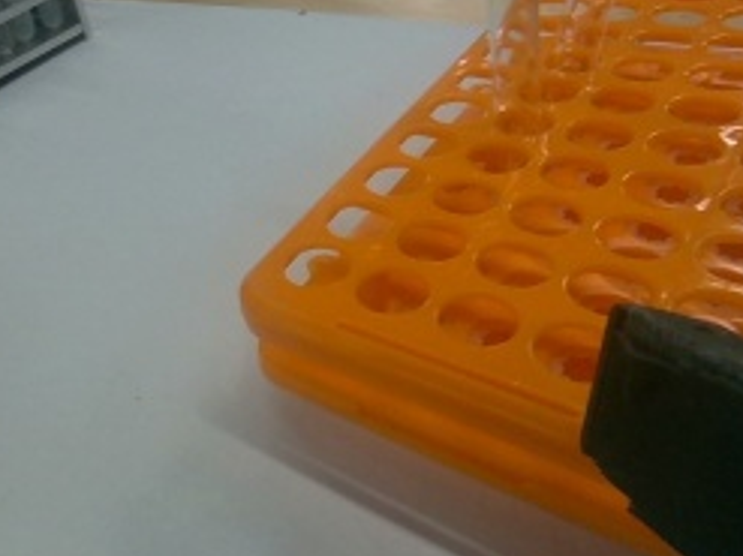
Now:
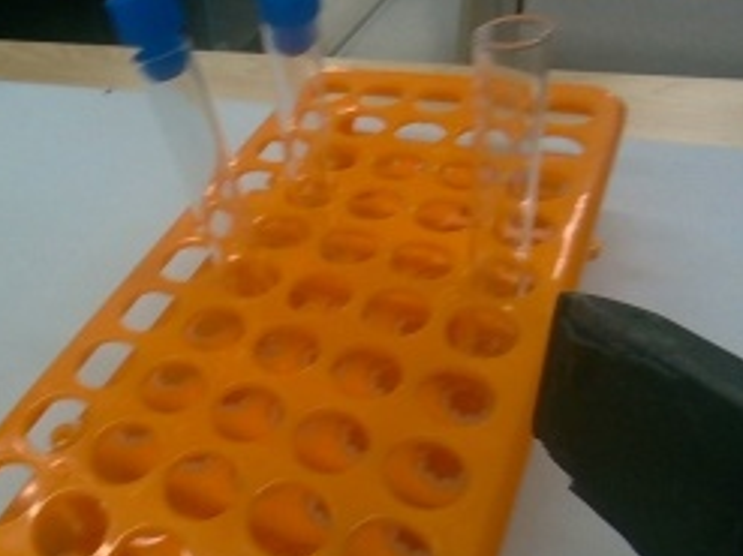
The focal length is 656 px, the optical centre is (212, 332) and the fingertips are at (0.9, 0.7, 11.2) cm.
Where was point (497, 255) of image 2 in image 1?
out of view
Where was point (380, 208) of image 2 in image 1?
[647, 75]
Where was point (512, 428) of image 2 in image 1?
out of view
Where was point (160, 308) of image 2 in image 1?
[428, 149]
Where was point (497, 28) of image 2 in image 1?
out of view
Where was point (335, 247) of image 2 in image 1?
[608, 101]
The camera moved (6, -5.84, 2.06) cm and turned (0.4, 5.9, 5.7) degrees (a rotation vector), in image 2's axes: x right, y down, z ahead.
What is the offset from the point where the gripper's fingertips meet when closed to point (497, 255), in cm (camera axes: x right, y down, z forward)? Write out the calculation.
Same point in image 1: out of view, so can't triangulate
Depth ≈ 17.6 cm
Right of the camera = (x - centre x) × depth / focal length = (497 - 212) × 17.6 / 656 = 7.6 cm
Down from the camera = (y - centre y) × depth / focal length = (255 - 332) × 17.6 / 656 = -2.1 cm
From the fingertips = (right, down, depth) - fingertips = (7.6, -2.1, 17.6) - (0.9, 0.7, 11.2) = (6.7, -2.8, 6.4) cm
Would closing now pinch that exact spot? no
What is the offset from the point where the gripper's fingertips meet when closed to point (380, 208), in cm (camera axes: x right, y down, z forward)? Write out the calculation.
Same point in image 1: (647, 75)
Lens distortion: small
Without the rotation = (647, 75) rotated by (-0.4, -5.9, -5.7) degrees = (530, 59)
Parallax in x = 530 - 380 = 150 px
Pixels from centre = 530 - 212 = 318 px
Depth = (focal length × move right - pixels from centre × move ahead) / parallax = (656 × 6 - 318 × 2.06) / 150 = (3936 - 655.08) / 150 = 3280.92 / 150 = 21.9 cm
Right of the camera = (x - centre x) × depth / focal length = (380 - 212) × 21.9 / 656 = 5.6 cm
Down from the camera = (y - centre y) × depth / focal length = (208 - 332) × 21.9 / 656 = -4.1 cm
From the fingertips = (right, down, depth) - fingertips = (5.6, -4.1, 21.9) - (0.9, 0.7, 11.2) = (4.7, -4.8, 10.7) cm
Would closing now pinch that exact spot? no
